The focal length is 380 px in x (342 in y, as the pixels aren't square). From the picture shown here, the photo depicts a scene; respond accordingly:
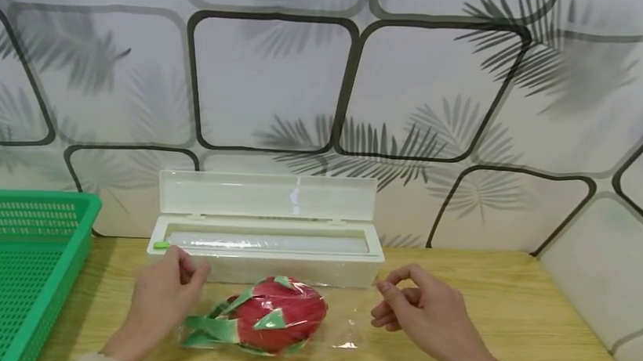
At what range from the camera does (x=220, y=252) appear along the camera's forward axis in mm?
506

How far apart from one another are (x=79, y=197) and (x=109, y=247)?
0.11 m

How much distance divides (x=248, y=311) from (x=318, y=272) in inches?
5.85

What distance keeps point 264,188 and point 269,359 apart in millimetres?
274

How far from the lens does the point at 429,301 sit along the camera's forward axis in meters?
0.40

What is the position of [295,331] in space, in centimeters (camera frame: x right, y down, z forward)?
(-3.0, 19.9, 42.8)

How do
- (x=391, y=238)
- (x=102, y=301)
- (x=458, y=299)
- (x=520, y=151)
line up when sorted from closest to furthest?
1. (x=458, y=299)
2. (x=102, y=301)
3. (x=520, y=151)
4. (x=391, y=238)

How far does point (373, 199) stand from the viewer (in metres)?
0.61

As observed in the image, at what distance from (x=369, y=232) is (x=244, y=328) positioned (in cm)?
26.0

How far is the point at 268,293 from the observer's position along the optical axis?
0.44m

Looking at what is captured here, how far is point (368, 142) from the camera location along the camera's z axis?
22.27 inches

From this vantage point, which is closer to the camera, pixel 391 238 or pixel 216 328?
pixel 216 328

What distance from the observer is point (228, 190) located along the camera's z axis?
1.882 feet

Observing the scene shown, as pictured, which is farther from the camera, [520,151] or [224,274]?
[520,151]

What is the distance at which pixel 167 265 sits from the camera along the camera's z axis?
0.42 m

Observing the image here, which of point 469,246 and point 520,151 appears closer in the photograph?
point 520,151

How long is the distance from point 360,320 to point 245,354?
0.17 meters

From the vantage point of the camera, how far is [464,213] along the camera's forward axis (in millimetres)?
655

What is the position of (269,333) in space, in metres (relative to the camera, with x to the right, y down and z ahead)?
(-0.059, 0.200, 0.420)

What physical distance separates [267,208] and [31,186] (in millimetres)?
369

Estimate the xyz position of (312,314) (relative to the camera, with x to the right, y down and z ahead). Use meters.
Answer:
(-0.010, 0.178, 0.438)

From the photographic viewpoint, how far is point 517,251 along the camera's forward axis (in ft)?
2.35

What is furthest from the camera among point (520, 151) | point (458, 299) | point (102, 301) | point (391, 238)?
point (391, 238)
